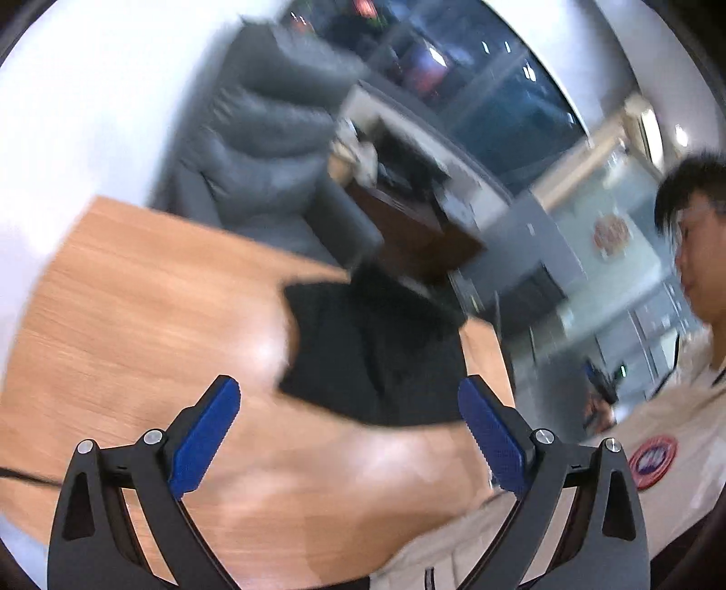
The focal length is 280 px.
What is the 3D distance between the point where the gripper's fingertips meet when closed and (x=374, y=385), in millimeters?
481

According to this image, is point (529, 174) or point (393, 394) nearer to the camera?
point (393, 394)

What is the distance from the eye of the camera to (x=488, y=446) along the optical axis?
8.3 cm

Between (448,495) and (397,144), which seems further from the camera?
(397,144)

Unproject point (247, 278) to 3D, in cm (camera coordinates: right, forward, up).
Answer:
(-22.5, 55.3, 5.0)

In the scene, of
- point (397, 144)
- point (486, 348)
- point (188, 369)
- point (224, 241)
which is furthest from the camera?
point (397, 144)

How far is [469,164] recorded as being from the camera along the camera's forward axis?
1748mm

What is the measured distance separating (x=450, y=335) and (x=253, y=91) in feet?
3.321

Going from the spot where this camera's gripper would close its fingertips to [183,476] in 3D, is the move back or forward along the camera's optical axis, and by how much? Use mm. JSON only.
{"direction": "back", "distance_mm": 72}

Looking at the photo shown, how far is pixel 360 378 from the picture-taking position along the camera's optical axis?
57.5cm

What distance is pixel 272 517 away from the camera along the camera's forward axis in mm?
327

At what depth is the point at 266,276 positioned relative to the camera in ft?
1.909

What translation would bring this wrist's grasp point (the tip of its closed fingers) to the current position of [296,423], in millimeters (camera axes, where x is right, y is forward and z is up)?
(-102, 317, -177)

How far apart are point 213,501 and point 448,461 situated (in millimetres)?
530

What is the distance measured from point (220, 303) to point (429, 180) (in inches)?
57.66

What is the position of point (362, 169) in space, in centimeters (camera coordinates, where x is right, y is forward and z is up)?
(4.1, 134.4, 70.0)

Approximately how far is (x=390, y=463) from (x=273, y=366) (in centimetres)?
30.6

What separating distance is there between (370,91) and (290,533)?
189.2 cm

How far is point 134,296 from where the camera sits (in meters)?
0.386

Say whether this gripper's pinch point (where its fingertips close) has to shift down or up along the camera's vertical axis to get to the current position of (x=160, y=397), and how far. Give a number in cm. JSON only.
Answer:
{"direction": "down", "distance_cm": 11.4}

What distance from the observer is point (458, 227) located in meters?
1.705

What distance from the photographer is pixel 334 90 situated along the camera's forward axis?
813 mm

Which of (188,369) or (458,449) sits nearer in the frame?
(188,369)

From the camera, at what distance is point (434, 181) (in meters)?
1.538

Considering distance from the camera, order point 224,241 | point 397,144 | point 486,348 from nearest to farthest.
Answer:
1. point 224,241
2. point 486,348
3. point 397,144

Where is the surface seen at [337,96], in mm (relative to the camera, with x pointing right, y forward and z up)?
(-66, 848, 786)

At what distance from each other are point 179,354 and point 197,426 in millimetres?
403
